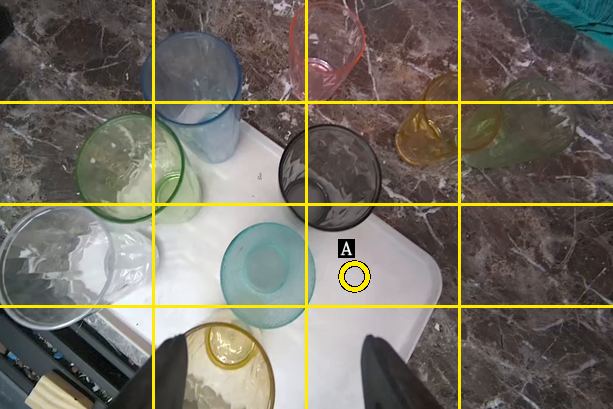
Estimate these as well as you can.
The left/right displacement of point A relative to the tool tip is 10.5 centimetres right.
